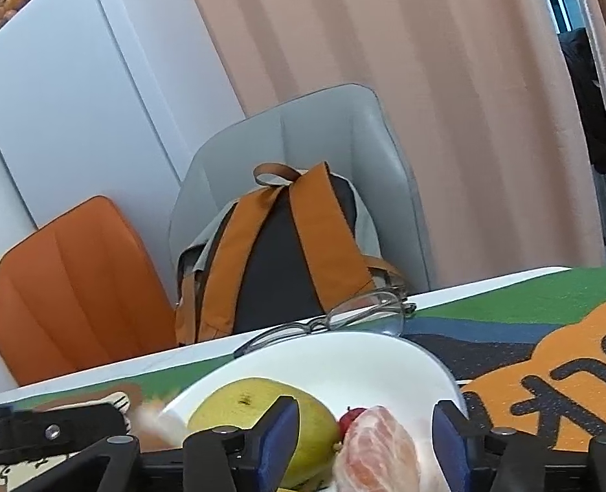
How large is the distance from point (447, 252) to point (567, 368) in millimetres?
1256

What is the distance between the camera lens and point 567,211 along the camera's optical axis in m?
1.312

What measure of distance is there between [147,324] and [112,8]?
0.718m

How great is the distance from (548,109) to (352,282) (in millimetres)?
990

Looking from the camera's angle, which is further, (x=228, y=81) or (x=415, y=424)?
(x=228, y=81)

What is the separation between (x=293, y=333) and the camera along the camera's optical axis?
368 millimetres

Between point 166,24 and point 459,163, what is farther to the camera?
point 459,163

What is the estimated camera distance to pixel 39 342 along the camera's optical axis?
103.5 centimetres

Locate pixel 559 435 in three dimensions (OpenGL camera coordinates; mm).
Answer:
(119, -88, -192)

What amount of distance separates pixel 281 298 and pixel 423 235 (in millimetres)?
205

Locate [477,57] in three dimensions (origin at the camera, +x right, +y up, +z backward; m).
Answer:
(0.465, 0.535, -1.207)

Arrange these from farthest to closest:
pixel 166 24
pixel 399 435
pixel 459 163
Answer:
pixel 459 163 → pixel 166 24 → pixel 399 435

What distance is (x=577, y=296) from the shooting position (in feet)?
0.912

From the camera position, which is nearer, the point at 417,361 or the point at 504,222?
the point at 417,361

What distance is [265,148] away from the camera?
81.8cm

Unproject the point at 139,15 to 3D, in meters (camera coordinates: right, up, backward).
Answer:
(-0.388, 0.535, -0.983)

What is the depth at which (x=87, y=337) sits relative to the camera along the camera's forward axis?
1.080 metres

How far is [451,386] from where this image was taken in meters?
0.202

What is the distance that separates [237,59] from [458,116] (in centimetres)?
67.3

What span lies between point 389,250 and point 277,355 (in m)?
0.363

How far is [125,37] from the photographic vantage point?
95.2 centimetres

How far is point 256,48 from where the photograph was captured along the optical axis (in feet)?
4.506

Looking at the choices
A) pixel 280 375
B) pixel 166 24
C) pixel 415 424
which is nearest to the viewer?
pixel 415 424
